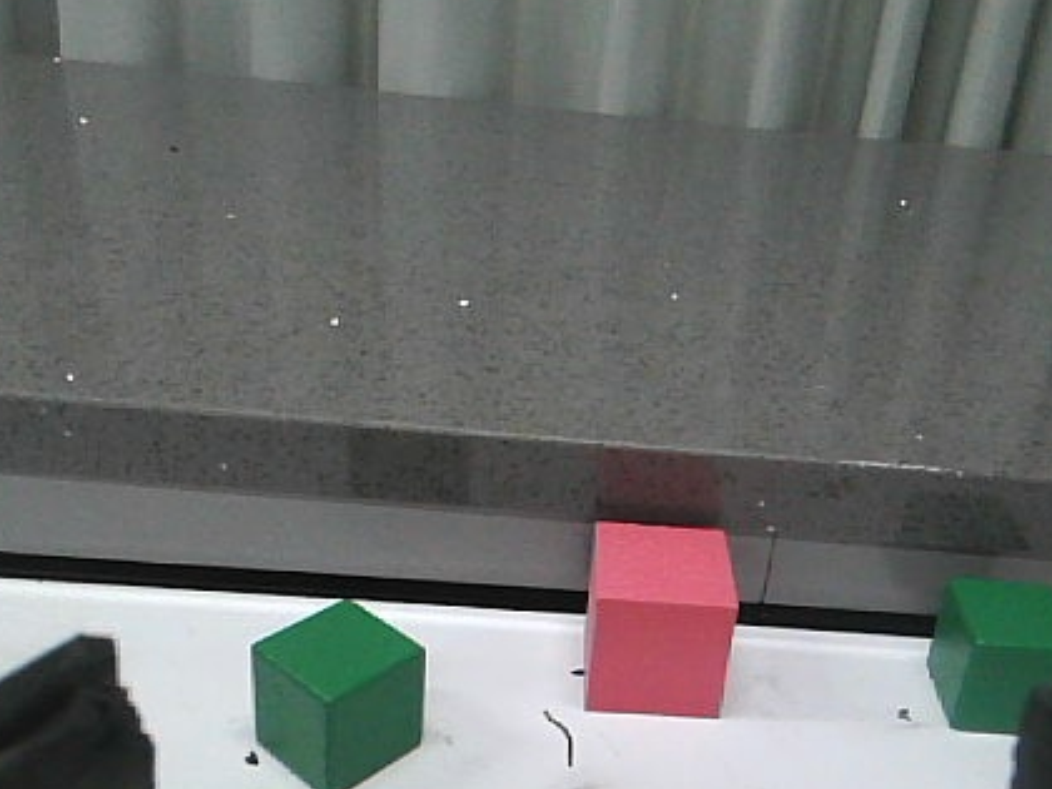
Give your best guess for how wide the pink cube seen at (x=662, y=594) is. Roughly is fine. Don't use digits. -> six centimetres
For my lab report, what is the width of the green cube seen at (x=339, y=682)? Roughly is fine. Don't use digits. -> seven centimetres
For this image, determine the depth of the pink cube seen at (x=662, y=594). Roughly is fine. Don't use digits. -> fifty centimetres
